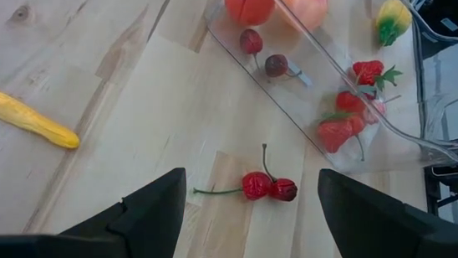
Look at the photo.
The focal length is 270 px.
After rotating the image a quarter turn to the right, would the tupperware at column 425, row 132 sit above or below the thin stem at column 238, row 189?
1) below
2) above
1
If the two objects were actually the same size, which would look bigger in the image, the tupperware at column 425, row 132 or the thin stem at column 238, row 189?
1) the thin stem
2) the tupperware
1
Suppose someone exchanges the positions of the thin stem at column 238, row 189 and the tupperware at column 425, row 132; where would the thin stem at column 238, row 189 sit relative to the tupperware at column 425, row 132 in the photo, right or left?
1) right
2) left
1
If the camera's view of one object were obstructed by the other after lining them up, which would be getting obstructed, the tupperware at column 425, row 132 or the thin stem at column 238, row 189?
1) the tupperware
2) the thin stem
1
